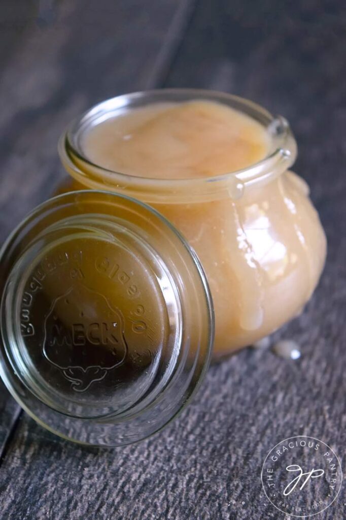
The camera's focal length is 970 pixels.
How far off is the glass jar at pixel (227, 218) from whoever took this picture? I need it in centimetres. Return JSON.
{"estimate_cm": 27.7}
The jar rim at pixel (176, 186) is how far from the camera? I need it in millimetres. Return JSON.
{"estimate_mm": 268}
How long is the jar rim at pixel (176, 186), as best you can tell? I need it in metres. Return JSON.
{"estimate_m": 0.068}
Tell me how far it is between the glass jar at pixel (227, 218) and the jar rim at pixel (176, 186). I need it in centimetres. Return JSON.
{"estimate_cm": 1.9}
